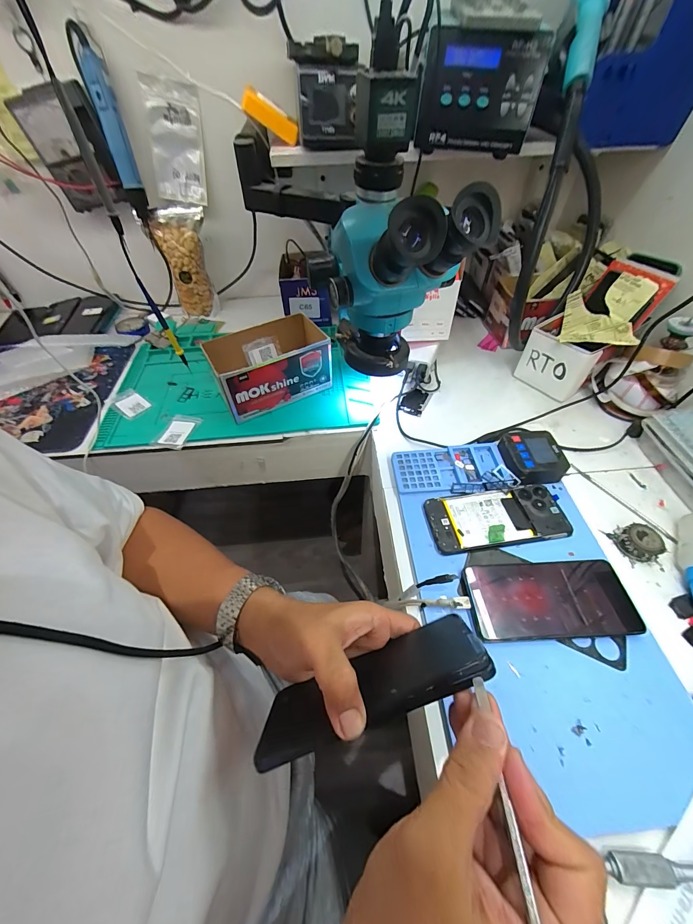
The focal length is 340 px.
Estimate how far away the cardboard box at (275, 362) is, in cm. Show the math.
Edge pixels: (218, 383), (330, 340)
Real span ≈ 19.6 cm
Span in the image = √((330 − 218)² + (383 − 340)²) = 120 px
Depth = focal length × real span ÷ span in the image = 340 × 19.6 ÷ 120 = 55.5 cm
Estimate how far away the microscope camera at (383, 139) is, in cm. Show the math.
Edge pixels: (388, 71), (381, 192)
Real span ≈ 12.0 cm
Span in the image = √((388 − 381)² + (192 − 71)²) = 121 px
Depth = focal length × real span ÷ span in the image = 340 × 12.0 ÷ 121 = 33.7 cm
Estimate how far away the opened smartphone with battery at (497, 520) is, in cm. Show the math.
Edge pixels: (429, 530), (562, 510)
Real span ≈ 16.3 cm
Span in the image = √((562 − 429)² + (530 − 510)²) = 134 px
Depth = focal length × real span ÷ span in the image = 340 × 16.3 ÷ 134 = 41.4 cm
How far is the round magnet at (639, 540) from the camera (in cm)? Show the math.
Edge pixels: (624, 526), (656, 560)
Real span ≈ 5.4 cm
Span in the image = √((656 − 624)² + (560 − 526)²) = 47 px
Depth = focal length × real span ÷ span in the image = 340 × 5.4 ÷ 47 = 39.1 cm
